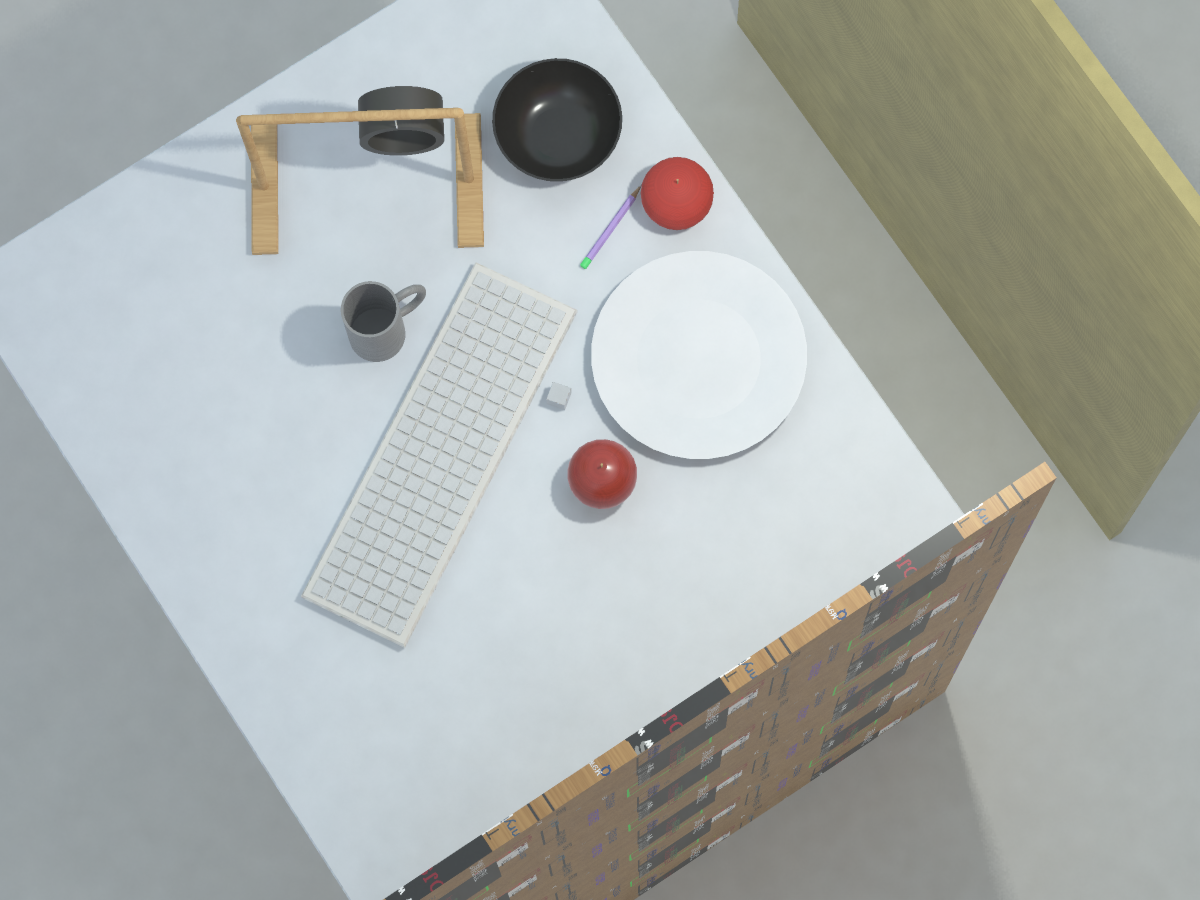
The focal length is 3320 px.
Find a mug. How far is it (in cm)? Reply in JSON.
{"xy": [377, 318], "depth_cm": 379.3}
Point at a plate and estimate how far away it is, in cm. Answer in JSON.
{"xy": [699, 354], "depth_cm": 377.8}
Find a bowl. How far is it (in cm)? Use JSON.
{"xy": [557, 119], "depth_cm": 384.8}
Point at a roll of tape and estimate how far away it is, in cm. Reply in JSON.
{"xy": [407, 130], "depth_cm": 373.4}
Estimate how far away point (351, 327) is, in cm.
378.7
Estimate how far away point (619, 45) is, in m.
3.873
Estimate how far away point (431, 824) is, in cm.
365.7
